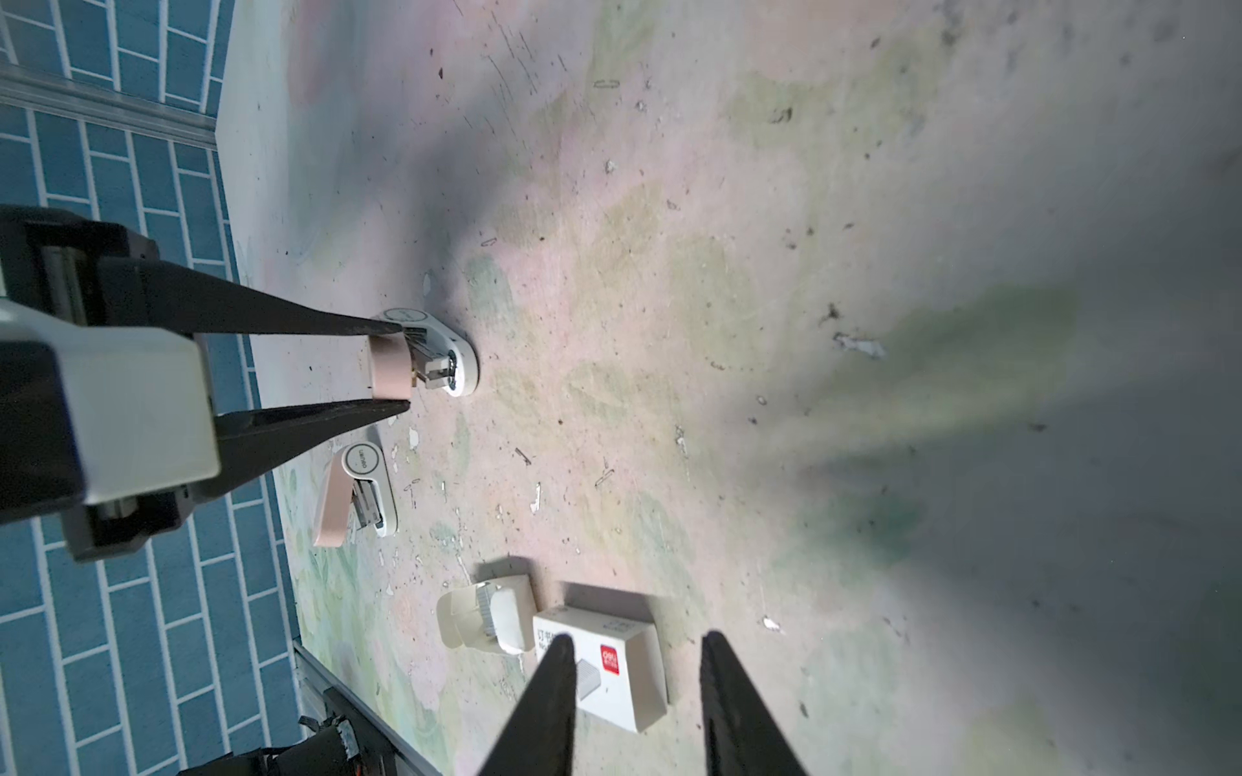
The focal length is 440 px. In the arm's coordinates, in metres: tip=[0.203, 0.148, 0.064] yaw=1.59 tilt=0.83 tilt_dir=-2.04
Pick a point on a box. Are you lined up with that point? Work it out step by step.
Box: at (623, 693)
Going straight down, the gripper lands at: (745, 569)
Offset right in the image ≈ -0.036 m
Offset up in the image ≈ -0.046 m
Image right, in the arm's axes = (cos(yaw), sin(yaw)) = (cos(1.59), sin(1.59)) = (-0.019, 1.000)
Image up, in the arm's axes = (-sin(yaw), cos(yaw)) = (-1.000, -0.019)
Move = offset right × image right + offset up × image up = -0.036 × (-0.019, 1.000) + (-0.046) × (-1.000, -0.019) = (0.047, -0.035) m
New position = tip + move = (0.203, 0.148) + (0.047, -0.035) = (0.250, 0.113) m
Distance to move = √(0.047² + (-0.035)²) = 0.059 m
Lined up (within 0.02 m)? 0.059 ≥ 0.02, so no
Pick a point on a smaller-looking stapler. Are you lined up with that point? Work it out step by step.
Smaller-looking stapler: at (356, 483)
Going straight down, the gripper lands at: (745, 569)
Offset right in the image ≈ -0.291 m
Offset up in the image ≈ -0.026 m (as if seen from straight overhead; perspective puts the point's pixel above the landing spot)
Image right, in the arm's axes = (cos(yaw), sin(yaw)) = (cos(1.59), sin(1.59)) = (-0.019, 1.000)
Image up, in the arm's axes = (-sin(yaw), cos(yaw)) = (-1.000, -0.019)
Move = offset right × image right + offset up × image up = -0.291 × (-0.019, 1.000) + (-0.026) × (-1.000, -0.019) = (0.032, -0.291) m
New position = tip + move = (0.203, 0.148) + (0.032, -0.291) = (0.235, -0.143) m
Distance to move = √(0.032² + (-0.291)²) = 0.293 m
Lined up (within 0.02 m)? 0.293 ≥ 0.02, so no
